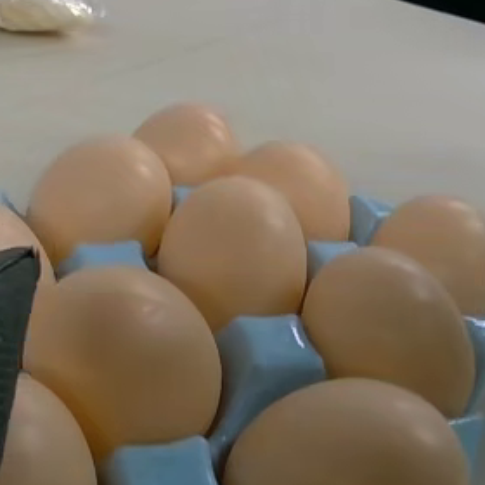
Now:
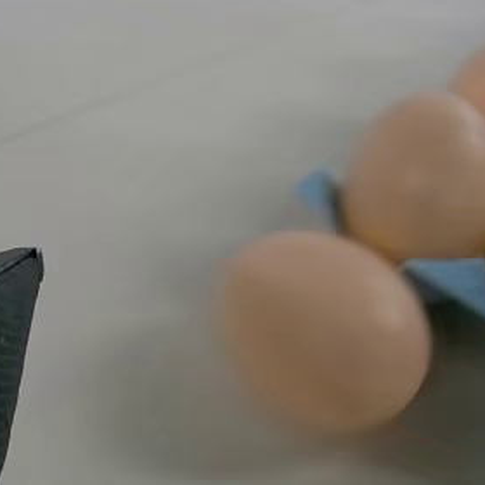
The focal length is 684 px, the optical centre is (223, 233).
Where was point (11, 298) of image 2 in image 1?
on the gripper
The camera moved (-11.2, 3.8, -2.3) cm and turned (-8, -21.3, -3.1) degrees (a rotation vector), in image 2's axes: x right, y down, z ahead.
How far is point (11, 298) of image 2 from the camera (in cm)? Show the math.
Same point in image 1: it moves with the camera, so can't triangulate
Depth: about 9.0 cm
